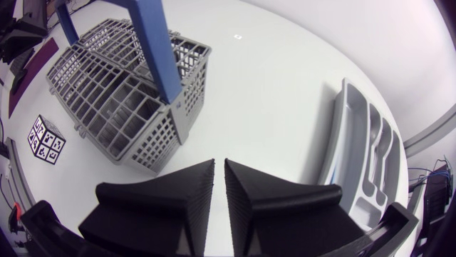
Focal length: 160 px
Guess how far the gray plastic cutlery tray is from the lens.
I'd estimate 133 millimetres.

